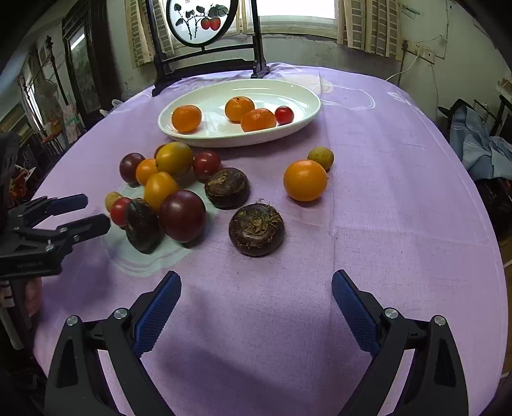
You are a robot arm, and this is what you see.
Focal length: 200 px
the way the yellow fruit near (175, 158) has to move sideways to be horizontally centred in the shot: right.
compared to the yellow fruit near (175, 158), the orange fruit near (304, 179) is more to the right in this shot.
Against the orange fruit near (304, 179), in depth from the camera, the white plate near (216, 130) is farther.
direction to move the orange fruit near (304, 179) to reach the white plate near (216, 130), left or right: left
